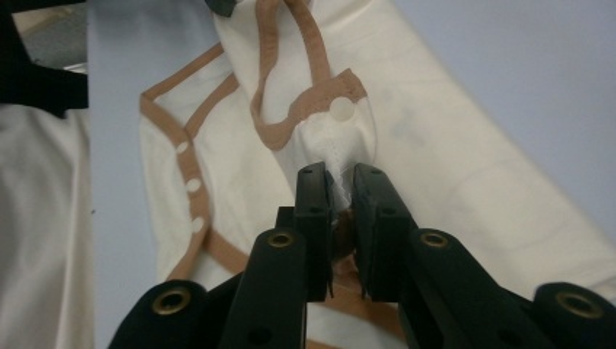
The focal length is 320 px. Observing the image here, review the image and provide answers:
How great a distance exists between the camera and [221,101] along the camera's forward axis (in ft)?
0.748

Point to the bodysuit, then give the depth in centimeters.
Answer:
(467, 181), 19.1 centimeters

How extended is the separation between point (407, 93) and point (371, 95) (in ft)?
0.086

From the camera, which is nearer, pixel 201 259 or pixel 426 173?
pixel 201 259

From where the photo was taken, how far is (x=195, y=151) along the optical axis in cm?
20.5

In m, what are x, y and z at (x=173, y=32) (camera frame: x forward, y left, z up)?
(0.271, 0.116, 0.122)

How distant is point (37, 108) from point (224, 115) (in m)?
0.200

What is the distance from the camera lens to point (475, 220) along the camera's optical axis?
0.584 feet

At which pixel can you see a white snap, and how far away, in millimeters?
[342,109], 114 millimeters

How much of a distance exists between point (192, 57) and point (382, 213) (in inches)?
9.22

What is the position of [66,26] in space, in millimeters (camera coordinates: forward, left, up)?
(1659, 1277, 779)

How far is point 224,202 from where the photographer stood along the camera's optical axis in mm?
186

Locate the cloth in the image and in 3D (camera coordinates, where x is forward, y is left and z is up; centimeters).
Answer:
[342,154], at (10.7, -1.2, 0.7)

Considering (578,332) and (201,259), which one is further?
(201,259)

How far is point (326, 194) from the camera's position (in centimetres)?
8.6

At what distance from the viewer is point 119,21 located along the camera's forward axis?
0.925 ft

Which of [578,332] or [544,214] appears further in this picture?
[544,214]

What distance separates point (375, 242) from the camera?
7.5 cm

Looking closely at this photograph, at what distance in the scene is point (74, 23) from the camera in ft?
5.468

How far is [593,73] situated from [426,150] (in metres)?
0.153
